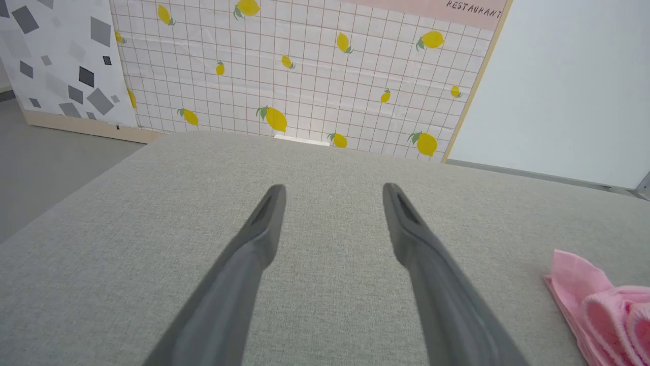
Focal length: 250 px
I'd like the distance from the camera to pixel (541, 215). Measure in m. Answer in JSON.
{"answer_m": 0.349}
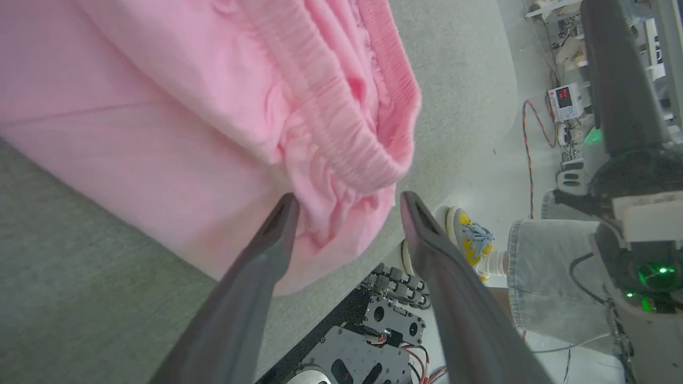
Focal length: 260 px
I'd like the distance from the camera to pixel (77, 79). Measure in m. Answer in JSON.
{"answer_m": 0.090}
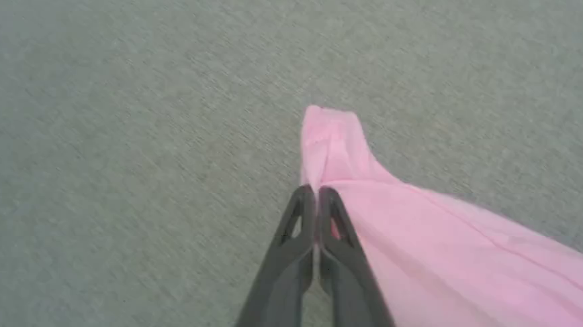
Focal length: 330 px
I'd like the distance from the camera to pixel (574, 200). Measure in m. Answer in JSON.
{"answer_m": 0.142}
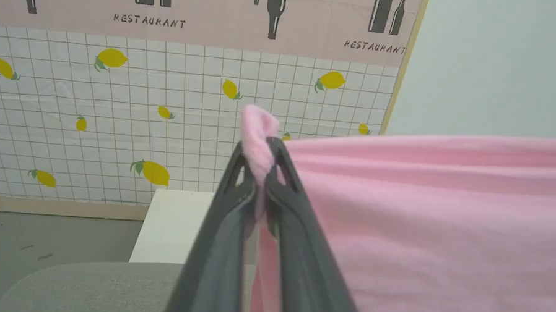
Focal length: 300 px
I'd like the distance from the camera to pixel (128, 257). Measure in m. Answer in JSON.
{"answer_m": 0.904}
